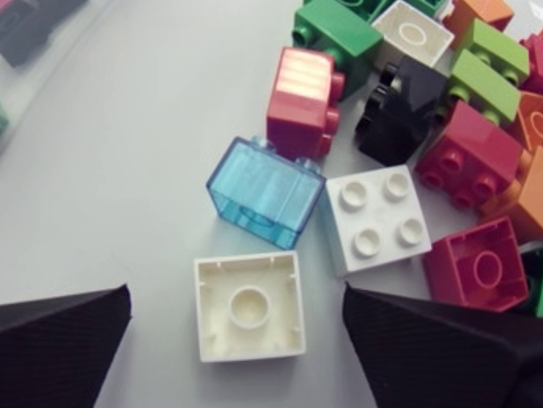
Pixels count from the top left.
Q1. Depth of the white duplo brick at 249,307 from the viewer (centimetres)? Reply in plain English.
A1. The distance from the camera to the white duplo brick at 249,307 is 10.5 centimetres.

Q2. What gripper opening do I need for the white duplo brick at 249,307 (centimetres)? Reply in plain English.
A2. The white duplo brick at 249,307 is roughly 3.1 centimetres across.

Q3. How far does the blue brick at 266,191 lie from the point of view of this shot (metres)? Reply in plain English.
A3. The blue brick at 266,191 has a depth from the camera of 0.103 metres.

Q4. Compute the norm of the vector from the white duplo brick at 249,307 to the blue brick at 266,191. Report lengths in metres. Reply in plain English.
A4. The direct distance between the white duplo brick at 249,307 and the blue brick at 266,191 works out to 0.035 metres.

